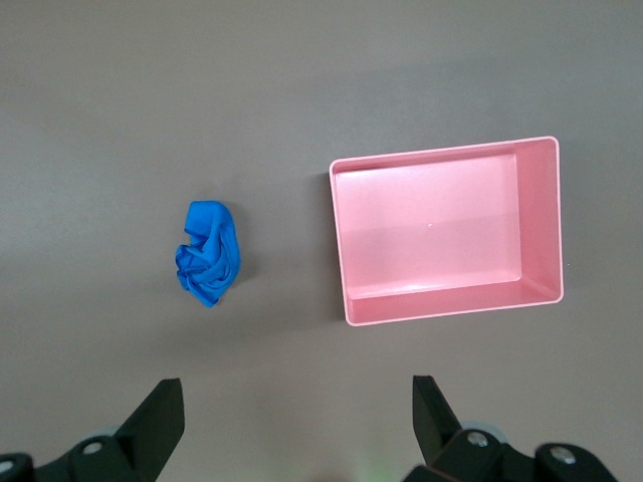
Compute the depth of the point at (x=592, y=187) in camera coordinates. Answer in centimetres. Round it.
64 cm.
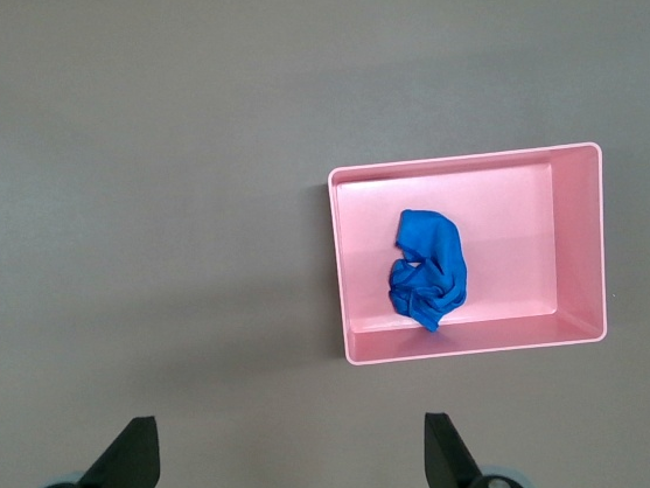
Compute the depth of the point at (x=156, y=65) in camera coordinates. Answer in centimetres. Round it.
62 cm.
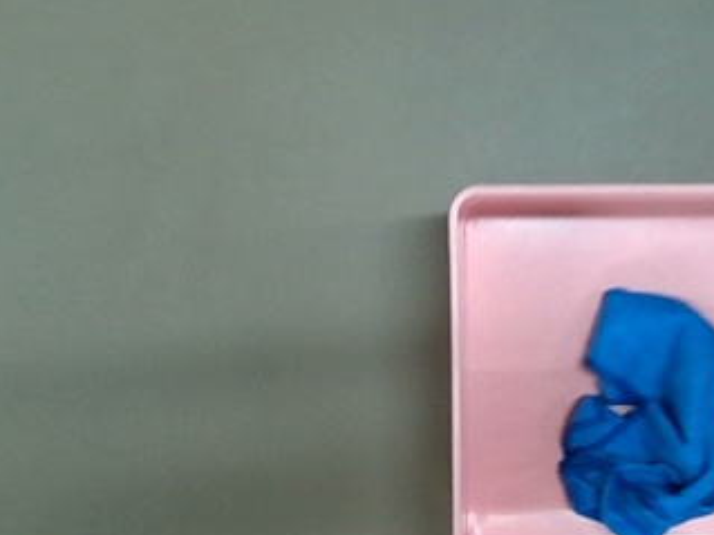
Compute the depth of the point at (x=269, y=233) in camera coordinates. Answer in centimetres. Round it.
55 cm.
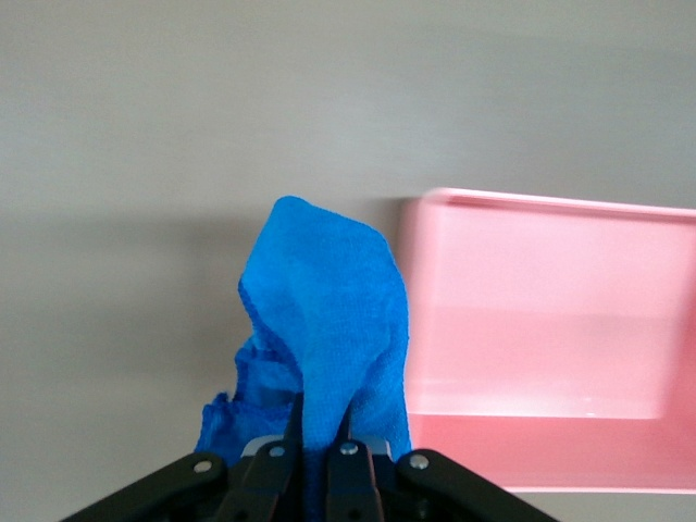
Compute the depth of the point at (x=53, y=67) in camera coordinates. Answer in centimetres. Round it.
33 cm.
